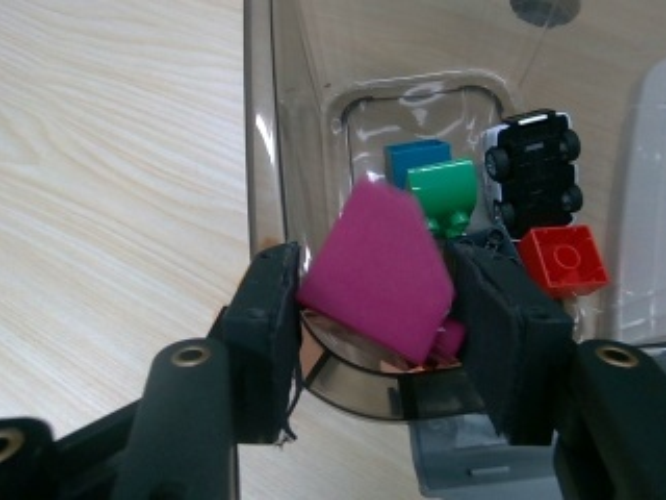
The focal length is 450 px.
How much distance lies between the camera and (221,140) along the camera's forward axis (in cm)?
29.8

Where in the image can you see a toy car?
(531, 169)

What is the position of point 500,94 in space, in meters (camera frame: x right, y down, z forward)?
(0.109, -0.101, 0.291)

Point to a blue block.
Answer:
(417, 159)

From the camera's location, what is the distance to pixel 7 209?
0.292 metres

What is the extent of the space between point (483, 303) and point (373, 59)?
0.896 feet

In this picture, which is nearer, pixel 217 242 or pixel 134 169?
pixel 217 242

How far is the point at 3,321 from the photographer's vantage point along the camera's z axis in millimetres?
261

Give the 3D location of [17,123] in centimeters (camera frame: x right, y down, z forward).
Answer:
(-22.3, -8.9, 32.0)

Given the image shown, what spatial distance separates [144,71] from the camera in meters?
0.329

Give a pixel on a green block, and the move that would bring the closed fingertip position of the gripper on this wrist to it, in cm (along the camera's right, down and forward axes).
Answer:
(444, 188), offset (4.3, -3.6, 10.2)

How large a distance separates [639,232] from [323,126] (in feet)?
0.641

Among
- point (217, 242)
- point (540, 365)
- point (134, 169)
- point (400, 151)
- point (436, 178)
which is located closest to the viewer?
point (540, 365)

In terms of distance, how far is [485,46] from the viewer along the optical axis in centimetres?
31.0

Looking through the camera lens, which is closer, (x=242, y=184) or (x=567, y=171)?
(x=567, y=171)

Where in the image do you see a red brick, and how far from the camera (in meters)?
(567, 259), 0.221 meters

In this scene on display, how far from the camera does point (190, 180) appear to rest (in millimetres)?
288

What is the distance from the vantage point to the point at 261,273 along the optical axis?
8.8cm

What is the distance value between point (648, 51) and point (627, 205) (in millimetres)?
125

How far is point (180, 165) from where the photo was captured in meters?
0.293

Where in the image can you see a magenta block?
(377,278)
